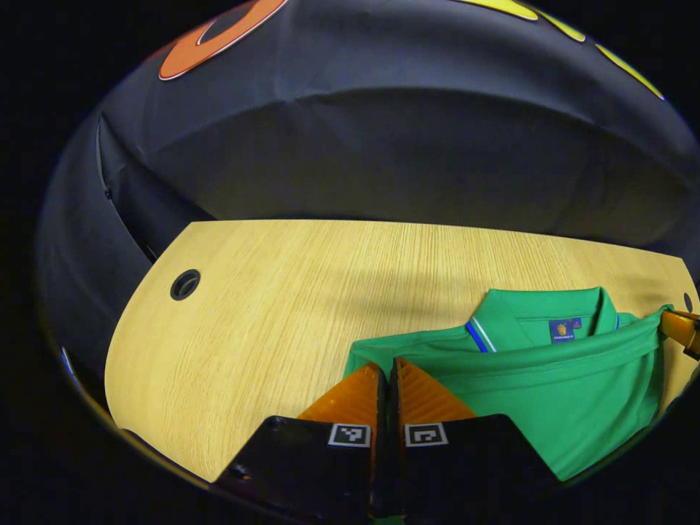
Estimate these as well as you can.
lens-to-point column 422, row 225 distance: 0.249 meters
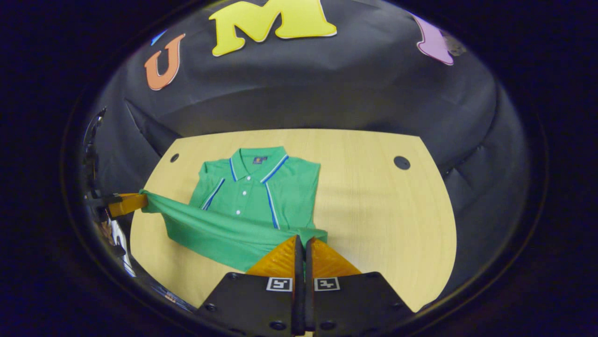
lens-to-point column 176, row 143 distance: 0.537 meters
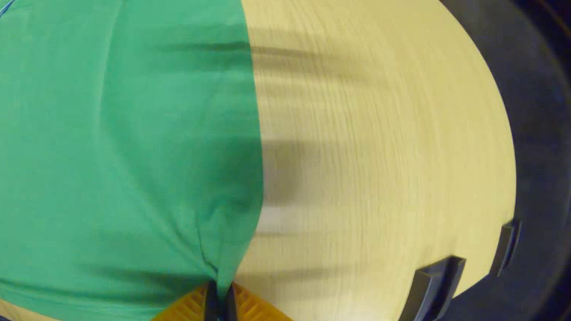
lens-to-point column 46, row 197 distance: 0.095 meters
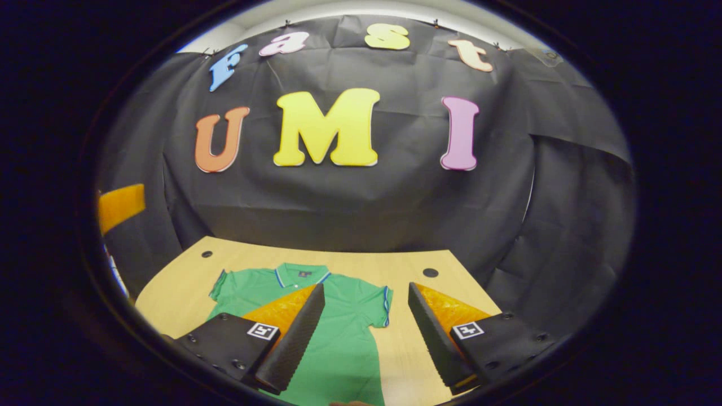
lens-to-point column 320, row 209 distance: 0.595 meters
